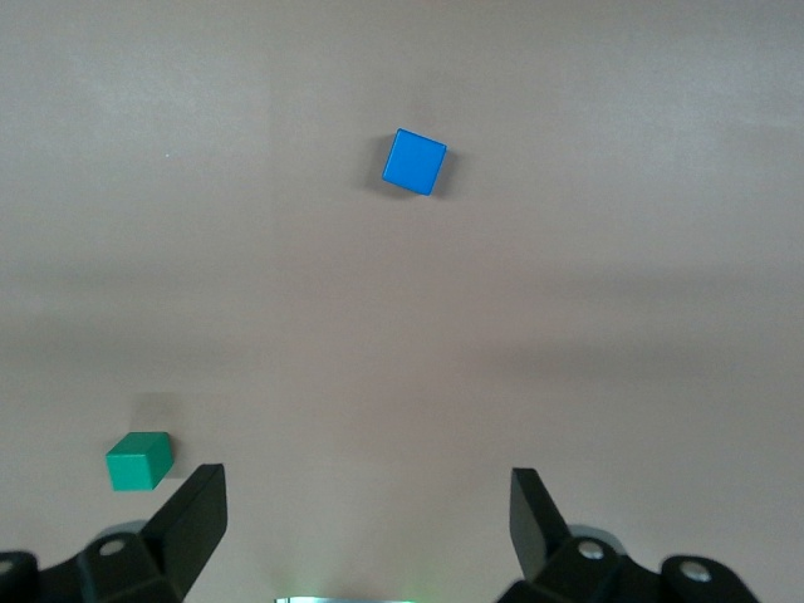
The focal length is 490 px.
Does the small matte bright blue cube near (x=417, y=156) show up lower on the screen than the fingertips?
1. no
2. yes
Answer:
1
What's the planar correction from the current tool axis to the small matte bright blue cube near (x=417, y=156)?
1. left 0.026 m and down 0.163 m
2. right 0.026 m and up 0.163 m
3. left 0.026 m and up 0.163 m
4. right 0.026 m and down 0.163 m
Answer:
2
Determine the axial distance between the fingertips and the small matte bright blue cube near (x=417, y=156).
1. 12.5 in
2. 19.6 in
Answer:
1
